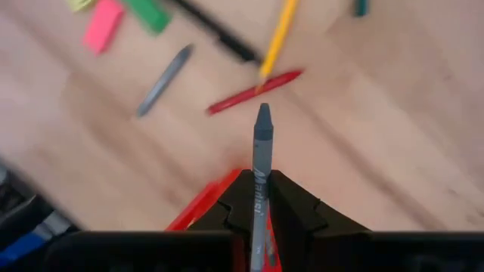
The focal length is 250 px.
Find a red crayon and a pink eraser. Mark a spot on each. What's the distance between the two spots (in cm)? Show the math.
Red crayon: pixel (253, 91), depth ≈ 20.1 cm
Pink eraser: pixel (103, 36), depth ≈ 21.9 cm
Offset across the image ≈ 14.4 cm
Depth offset = 21.9 − 20.1 = 1.8 cm
Distance = √(offset across the image² + depth offset²) = √(14.4² + 1.8²) = 14.5 cm
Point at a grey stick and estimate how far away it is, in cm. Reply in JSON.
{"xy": [162, 78], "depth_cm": 22.0}
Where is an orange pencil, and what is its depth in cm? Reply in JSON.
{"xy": [280, 34], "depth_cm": 17.7}
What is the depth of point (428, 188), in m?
0.20
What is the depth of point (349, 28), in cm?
17.0
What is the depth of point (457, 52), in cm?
15.9
